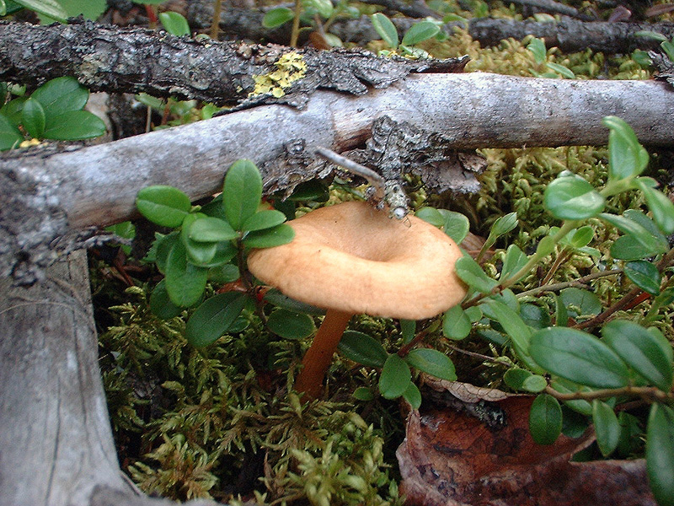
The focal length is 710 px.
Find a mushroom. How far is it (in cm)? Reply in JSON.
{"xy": [359, 274], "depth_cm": 13.5}
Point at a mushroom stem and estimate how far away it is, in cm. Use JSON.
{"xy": [321, 353], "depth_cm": 16.9}
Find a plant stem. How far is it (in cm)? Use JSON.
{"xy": [569, 282], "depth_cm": 17.6}
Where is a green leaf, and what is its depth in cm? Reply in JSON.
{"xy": [578, 357], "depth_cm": 13.0}
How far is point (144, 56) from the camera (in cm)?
18.1
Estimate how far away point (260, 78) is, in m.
0.182
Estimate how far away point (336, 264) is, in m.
0.136
